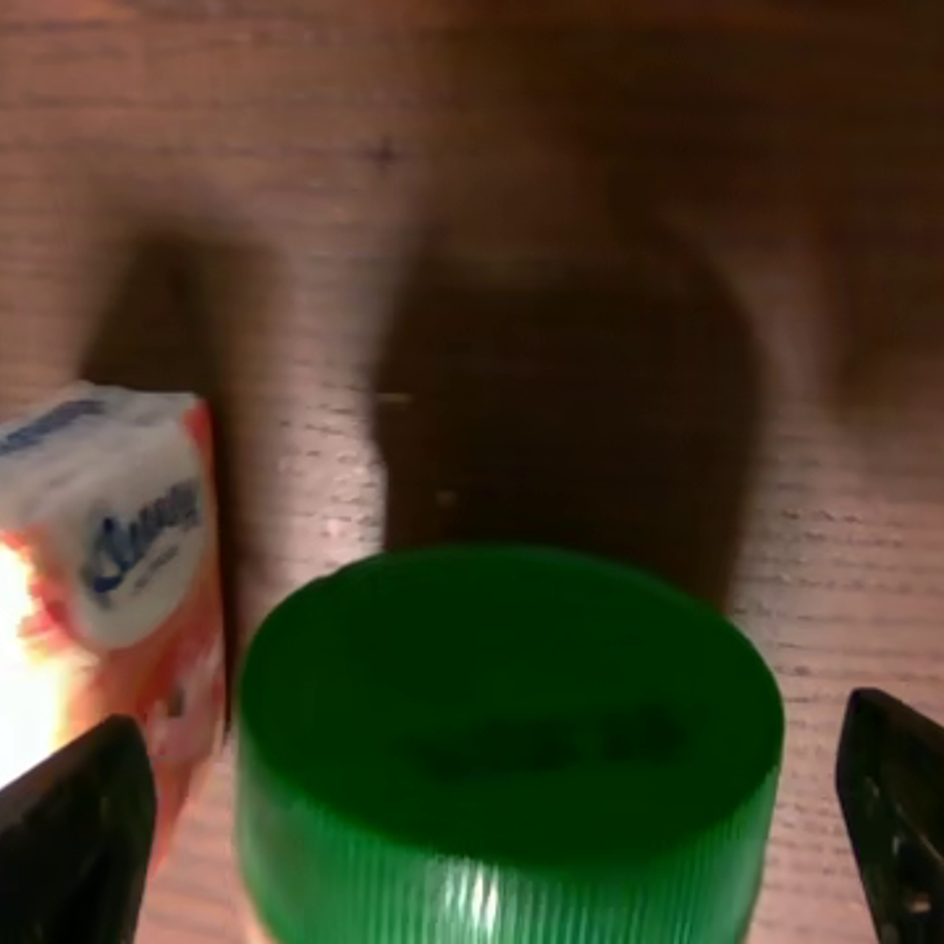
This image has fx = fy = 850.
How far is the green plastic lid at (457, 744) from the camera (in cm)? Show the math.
Actual size ≈ 5.8 cm
Edge pixels: (239, 744), (782, 744)
Size in the image = 782 - 239 = 543 px
Distance = focal length × actual size / size in the image = 850 × 5.8 / 543 = 9.1 cm
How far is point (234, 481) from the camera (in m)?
0.14
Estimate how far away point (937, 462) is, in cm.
12.1
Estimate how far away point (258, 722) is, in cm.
9.0
